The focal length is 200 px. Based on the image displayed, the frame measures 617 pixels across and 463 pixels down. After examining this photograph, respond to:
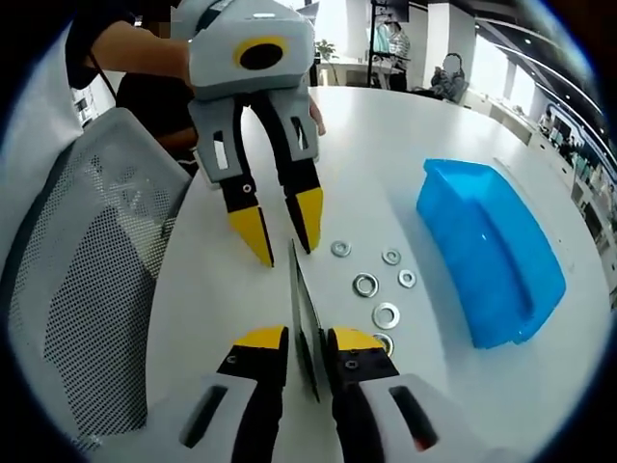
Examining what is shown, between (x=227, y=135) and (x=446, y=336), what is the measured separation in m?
0.205

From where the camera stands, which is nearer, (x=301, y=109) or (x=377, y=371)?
(x=377, y=371)

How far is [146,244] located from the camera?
0.552ft

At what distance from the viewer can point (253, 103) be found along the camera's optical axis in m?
0.118

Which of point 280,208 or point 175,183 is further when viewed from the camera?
point 175,183

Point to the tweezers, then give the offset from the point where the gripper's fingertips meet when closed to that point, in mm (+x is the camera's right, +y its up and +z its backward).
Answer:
(301, 299), offset (-10, 18, -11)

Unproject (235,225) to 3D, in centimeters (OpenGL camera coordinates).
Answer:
(-4.8, 0.7, -12.6)

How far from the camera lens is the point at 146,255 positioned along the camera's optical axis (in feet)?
0.539

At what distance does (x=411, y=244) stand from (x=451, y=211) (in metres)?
0.046

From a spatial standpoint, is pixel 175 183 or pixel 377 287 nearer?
pixel 377 287

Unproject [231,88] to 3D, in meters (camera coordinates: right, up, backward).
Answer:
(-0.048, 0.092, -0.095)

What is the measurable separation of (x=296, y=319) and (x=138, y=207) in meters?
0.207

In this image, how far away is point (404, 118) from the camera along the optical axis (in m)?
0.357

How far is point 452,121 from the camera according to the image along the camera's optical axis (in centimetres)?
39.2

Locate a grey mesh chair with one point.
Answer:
(87, 270)

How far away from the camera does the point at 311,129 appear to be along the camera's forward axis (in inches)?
5.21

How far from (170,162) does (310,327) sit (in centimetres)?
25.4

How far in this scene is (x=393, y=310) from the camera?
0.126 metres

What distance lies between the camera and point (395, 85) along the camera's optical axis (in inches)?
65.86
